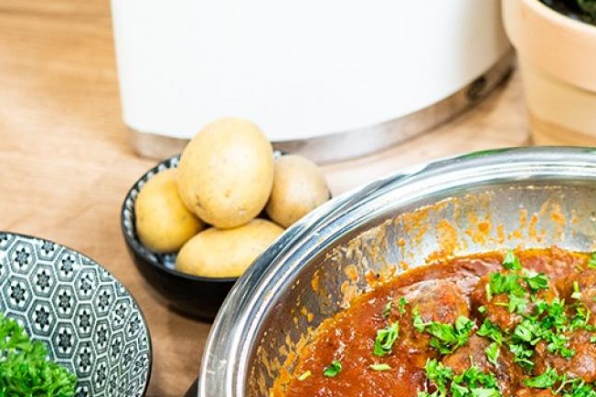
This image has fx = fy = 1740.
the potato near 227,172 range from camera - 80.4 cm.
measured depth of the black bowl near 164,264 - 83.6 cm.
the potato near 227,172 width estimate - 5.1 cm.
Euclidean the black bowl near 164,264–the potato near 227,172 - 6.1 cm.
